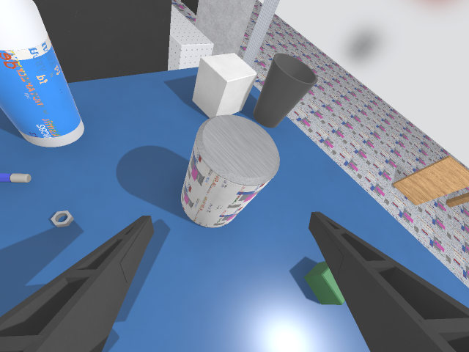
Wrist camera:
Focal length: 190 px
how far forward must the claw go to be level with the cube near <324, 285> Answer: 4.3 centimeters
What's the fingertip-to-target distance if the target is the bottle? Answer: 19.8 centimeters
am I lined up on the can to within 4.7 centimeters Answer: yes
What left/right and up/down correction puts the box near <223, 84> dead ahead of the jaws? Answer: left 0.8 centimeters / up 8.2 centimeters
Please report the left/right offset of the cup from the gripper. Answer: right 8.4 centimeters
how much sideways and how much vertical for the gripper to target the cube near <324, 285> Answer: right 10.0 centimeters / down 12.0 centimeters
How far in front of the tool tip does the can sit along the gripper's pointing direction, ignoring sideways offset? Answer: 3.2 centimeters
